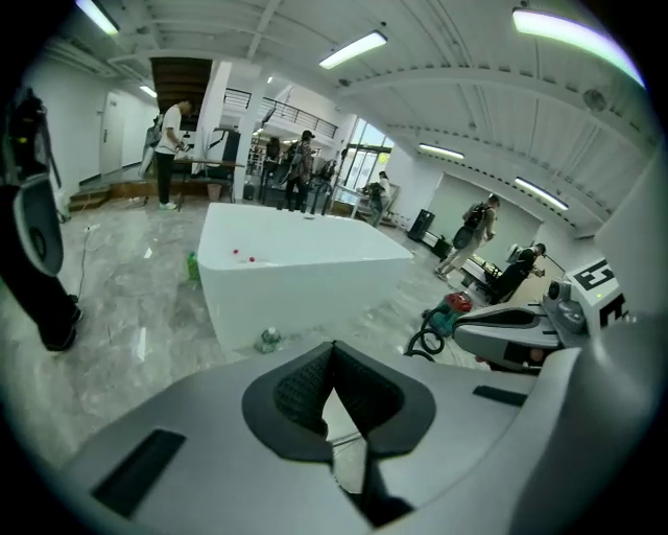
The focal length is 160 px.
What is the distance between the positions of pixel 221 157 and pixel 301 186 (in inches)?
74.70

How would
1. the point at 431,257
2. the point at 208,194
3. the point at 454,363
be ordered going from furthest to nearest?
the point at 431,257, the point at 208,194, the point at 454,363

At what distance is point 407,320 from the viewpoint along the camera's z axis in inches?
58.10

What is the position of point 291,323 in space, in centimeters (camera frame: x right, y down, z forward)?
(-24.9, 34.9, 90.0)

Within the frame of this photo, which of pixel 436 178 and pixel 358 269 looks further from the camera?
pixel 436 178

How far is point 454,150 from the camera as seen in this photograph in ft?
8.559

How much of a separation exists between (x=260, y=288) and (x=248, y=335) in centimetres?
35.9

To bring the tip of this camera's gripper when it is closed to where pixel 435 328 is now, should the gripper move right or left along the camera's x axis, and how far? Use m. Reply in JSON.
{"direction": "right", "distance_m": 1.036}

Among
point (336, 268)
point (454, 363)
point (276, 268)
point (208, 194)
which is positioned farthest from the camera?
point (208, 194)

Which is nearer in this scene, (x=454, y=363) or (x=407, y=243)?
(x=454, y=363)

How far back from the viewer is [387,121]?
10.413ft

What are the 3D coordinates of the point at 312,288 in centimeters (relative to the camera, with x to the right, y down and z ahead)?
(-10.6, 12.2, 80.3)

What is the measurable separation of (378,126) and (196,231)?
463.4cm

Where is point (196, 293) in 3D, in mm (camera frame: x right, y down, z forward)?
(-1012, 207, 950)

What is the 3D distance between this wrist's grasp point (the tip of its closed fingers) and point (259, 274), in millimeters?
554

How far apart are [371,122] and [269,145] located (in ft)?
8.571

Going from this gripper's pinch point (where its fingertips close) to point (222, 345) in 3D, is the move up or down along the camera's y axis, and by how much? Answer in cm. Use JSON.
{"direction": "down", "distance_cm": 41.1}

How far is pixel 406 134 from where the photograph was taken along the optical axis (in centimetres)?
321.4

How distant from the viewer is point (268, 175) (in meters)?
2.988

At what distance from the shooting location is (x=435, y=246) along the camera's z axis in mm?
4407

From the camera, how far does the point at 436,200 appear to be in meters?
4.319

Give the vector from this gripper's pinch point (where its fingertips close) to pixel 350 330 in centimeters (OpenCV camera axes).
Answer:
(12.3, 45.6, 106.0)

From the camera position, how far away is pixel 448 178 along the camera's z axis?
12.770 ft

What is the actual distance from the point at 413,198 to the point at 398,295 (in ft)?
14.404

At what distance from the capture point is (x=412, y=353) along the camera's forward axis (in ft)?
3.453

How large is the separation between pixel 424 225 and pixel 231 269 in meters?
5.372

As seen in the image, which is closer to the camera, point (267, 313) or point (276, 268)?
point (276, 268)
